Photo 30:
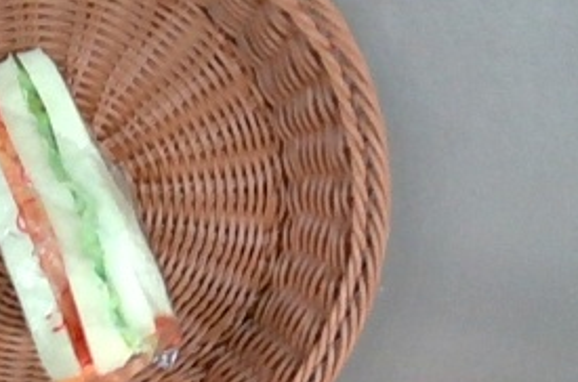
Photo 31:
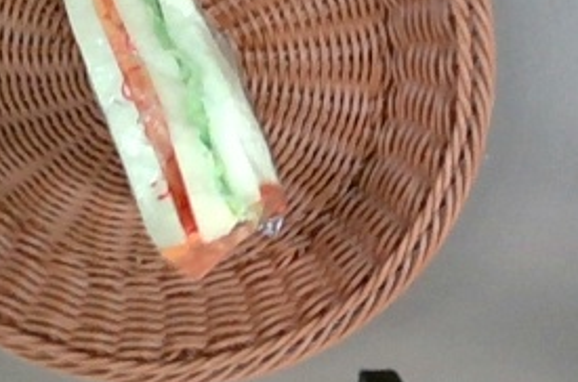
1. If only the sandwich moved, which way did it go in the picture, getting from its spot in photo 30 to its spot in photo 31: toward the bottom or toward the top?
Toward the top.
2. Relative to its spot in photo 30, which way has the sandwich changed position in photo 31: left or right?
Right.
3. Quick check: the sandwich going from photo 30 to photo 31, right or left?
Right.
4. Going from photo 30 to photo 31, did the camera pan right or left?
Left.
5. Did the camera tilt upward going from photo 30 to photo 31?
No.
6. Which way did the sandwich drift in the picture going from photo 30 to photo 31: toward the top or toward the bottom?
Toward the top.
